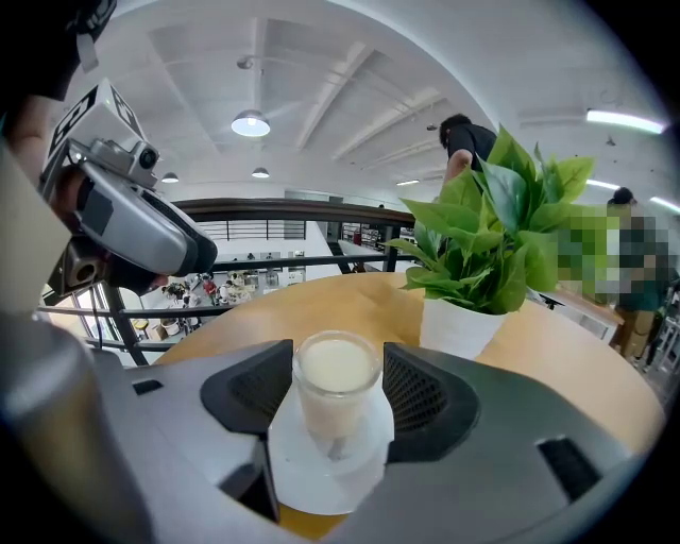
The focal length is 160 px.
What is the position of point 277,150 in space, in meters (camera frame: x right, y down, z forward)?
(-2.031, -4.022, 4.571)

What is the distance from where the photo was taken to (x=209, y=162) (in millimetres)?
3918

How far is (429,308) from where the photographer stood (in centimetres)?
17.6

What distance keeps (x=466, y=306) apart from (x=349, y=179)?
21.629ft

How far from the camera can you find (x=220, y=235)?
495.9 cm

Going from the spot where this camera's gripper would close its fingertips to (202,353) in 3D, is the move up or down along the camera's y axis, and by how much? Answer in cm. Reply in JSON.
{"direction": "down", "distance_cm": 6.1}

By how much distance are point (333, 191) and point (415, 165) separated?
10.332 ft

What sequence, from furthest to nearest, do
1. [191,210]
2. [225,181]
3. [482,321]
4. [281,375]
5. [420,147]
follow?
[225,181] > [420,147] > [191,210] > [482,321] > [281,375]

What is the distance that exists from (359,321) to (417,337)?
0.10 meters

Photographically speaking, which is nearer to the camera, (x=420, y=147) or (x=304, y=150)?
(x=420, y=147)

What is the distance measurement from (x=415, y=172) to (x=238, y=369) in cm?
675.9

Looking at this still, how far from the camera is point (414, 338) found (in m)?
0.22

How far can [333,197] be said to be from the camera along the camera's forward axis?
5.90 metres

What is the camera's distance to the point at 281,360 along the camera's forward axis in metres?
0.08

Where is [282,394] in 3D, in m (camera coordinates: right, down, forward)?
(-0.031, 0.072, 0.075)

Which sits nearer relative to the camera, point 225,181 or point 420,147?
point 420,147

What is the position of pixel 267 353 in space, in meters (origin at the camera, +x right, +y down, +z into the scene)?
(-0.034, 0.042, 0.070)

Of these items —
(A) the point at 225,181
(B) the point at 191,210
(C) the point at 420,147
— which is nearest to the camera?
(B) the point at 191,210

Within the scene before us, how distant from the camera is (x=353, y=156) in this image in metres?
4.95

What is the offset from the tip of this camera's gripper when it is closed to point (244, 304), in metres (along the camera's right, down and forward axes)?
(-0.179, 0.020, 0.187)

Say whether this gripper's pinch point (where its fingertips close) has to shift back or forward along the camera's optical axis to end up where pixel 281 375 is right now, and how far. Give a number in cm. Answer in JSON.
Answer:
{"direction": "back", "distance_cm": 3.1}

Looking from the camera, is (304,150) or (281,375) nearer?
(281,375)

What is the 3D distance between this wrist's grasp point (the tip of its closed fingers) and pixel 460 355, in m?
0.16

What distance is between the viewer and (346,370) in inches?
3.27

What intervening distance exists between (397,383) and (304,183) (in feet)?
20.61

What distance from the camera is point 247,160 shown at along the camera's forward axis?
439.2 cm

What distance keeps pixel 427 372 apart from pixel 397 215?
2.550 feet
